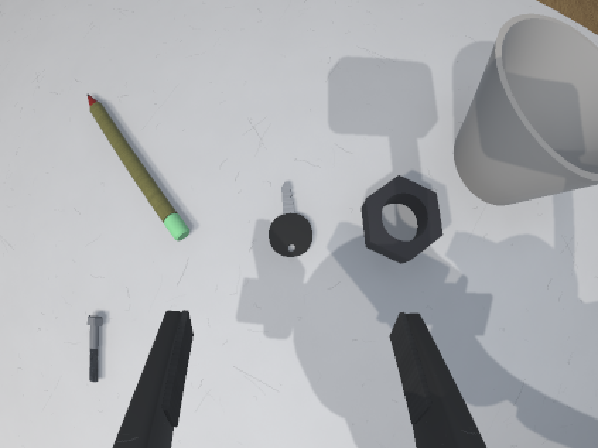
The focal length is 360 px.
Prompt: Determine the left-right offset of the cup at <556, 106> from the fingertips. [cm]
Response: 15.1 cm right.

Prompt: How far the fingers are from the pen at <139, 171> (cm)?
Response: Approx. 14.5 cm.

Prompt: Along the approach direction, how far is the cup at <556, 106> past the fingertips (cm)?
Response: Approx. 8.7 cm.

